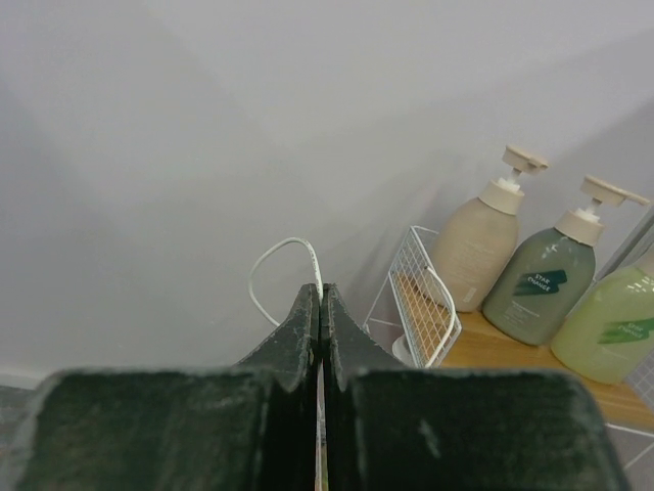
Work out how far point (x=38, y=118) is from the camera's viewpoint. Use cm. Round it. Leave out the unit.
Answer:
49
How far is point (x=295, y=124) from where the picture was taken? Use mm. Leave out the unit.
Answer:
507
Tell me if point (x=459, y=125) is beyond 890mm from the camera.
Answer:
no
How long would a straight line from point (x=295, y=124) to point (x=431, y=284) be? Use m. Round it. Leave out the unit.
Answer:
0.26
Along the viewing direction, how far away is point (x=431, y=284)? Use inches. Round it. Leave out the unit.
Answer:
19
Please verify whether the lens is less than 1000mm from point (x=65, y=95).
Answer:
yes
